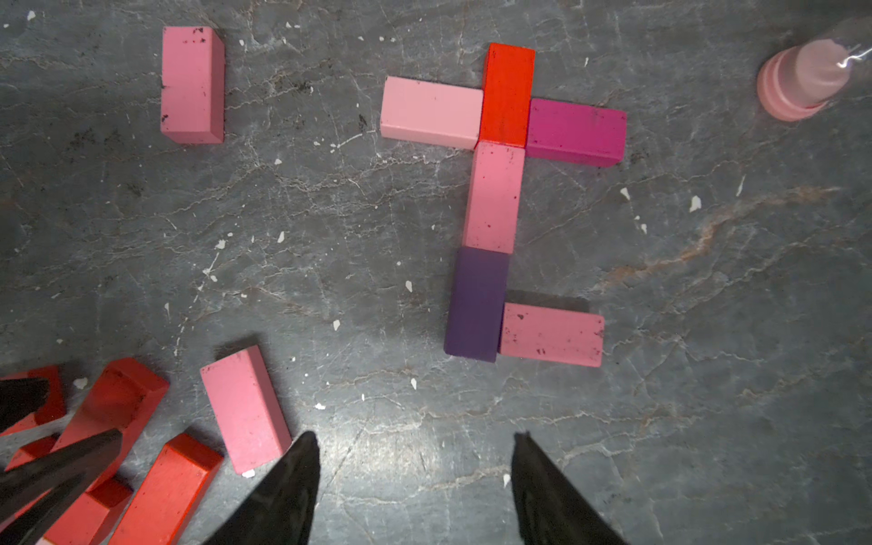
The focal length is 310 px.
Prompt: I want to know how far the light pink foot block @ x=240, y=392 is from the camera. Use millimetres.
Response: I'd say 173 millimetres.

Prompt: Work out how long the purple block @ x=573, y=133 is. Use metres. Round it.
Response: 0.06 metres end to end.

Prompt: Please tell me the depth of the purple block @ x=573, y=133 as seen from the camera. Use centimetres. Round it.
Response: I'd estimate 19 centimetres.

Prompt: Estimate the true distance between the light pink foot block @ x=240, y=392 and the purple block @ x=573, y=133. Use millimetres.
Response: My estimate is 241 millimetres.

